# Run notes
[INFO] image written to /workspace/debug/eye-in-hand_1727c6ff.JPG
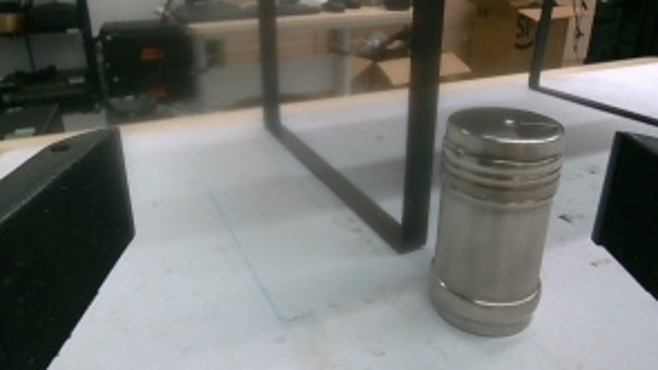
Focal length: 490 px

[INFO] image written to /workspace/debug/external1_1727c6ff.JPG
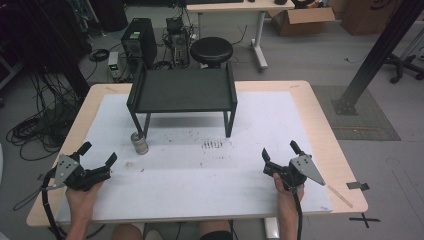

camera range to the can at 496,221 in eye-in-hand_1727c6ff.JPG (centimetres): 17
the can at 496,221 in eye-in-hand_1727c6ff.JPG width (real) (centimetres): 4
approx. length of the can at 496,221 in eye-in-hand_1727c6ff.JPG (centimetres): 9
